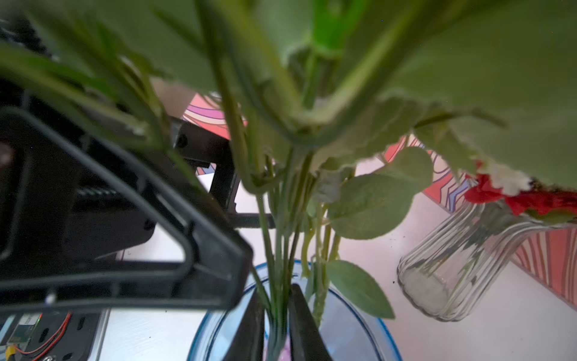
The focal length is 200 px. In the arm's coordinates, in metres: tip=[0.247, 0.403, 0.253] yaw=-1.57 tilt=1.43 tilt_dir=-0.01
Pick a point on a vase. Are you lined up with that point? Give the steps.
Vase: at (485, 243)
Spot straight below the gripper: (280, 295)
Error right in the image ~ 0.255 m
Error up in the image ~ 0.112 m
Image right, in the arm's axes = (cos(yaw), sin(yaw)) = (cos(-1.57), sin(-1.57)) = (0.001, -1.000)
Image up, in the arm's axes = (-sin(yaw), cos(yaw)) = (1.000, 0.001)
Move = error right * image right + error up * image up = 0.255 * (0.001, -1.000) + 0.112 * (1.000, 0.001) = (0.112, -0.255) m
Goal = tip + move = (0.247, 0.403) + (0.112, -0.255) = (0.359, 0.148) m
Distance to move = sqrt(0.112**2 + (-0.255)**2) = 0.279 m
Lined up (within 0.02 m)? 0.279 >= 0.02, so no
